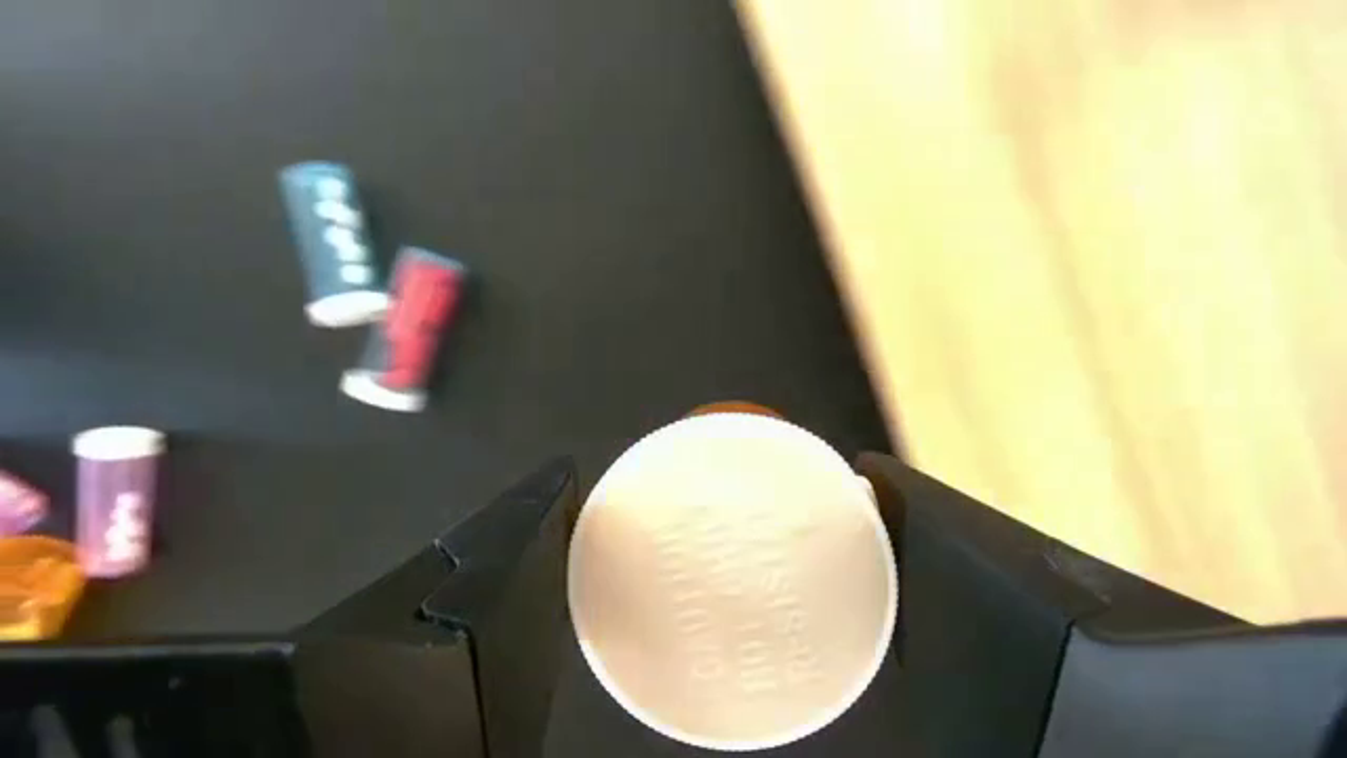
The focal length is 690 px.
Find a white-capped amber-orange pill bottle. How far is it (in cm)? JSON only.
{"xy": [733, 580], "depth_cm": 9.2}
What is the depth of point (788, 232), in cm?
26.3
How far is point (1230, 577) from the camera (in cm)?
20.8
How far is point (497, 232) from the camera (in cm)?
28.2
